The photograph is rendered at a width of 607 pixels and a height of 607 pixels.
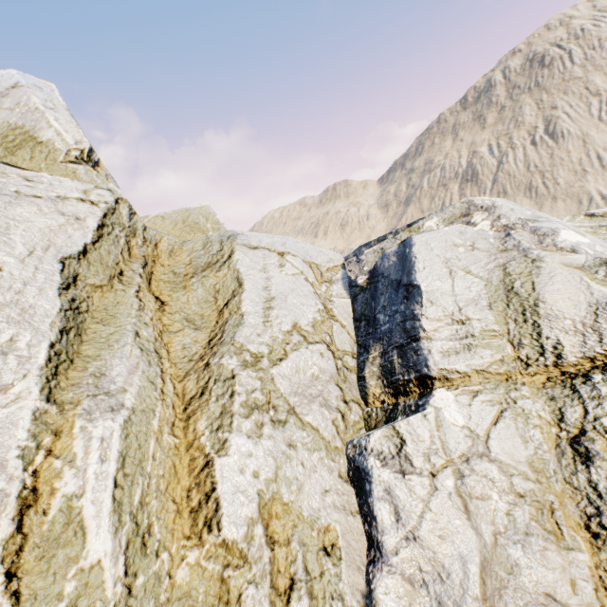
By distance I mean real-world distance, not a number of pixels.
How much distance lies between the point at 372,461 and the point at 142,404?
2985mm

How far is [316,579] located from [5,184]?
653cm

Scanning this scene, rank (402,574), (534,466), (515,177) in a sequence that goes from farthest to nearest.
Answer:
(515,177), (534,466), (402,574)

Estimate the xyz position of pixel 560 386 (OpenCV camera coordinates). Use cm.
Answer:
(343, 111, 406)

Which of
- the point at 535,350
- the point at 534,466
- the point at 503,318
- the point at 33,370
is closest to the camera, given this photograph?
the point at 33,370

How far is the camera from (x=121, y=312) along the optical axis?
4531 mm

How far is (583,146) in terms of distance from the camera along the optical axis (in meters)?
48.0

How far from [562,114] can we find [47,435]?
257 ft

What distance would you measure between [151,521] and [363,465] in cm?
258

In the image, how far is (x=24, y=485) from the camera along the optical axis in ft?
7.91

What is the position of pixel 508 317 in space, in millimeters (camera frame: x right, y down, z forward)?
(3277, 219, 4844)

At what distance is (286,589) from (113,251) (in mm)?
5154

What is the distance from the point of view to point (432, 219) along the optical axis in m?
7.36

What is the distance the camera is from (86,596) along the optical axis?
7.36 feet

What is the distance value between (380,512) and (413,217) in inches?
2786

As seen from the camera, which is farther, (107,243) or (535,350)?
(107,243)

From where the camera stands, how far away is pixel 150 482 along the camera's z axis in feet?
10.3

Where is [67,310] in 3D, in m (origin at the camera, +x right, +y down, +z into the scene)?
(-2.92, 0.09, 3.76)

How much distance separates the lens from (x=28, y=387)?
2846 millimetres

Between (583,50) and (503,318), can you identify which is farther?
(583,50)

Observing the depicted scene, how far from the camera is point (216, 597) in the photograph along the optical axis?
289 cm

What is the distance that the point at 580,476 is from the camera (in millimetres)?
3504

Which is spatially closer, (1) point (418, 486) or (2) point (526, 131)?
(1) point (418, 486)
